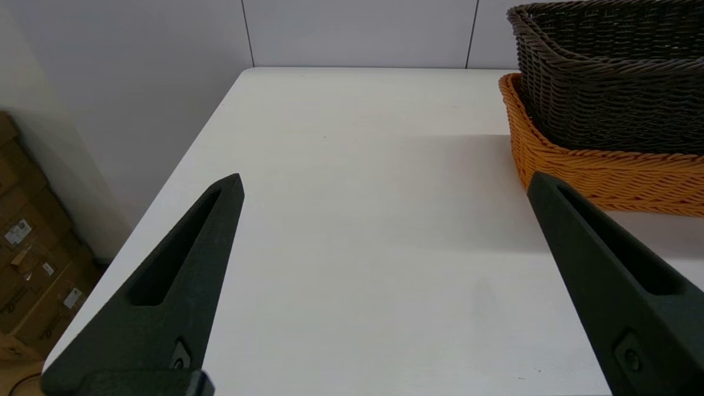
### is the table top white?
yes, the table top is white.

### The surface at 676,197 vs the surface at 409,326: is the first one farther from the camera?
Yes

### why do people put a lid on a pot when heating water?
a lid keeps the heat in so the water boils faster.

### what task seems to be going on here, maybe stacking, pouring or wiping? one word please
stacking

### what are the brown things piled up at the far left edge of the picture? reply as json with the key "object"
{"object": "cardboard boxes"}

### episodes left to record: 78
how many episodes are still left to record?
there are 78 episodes left to record.

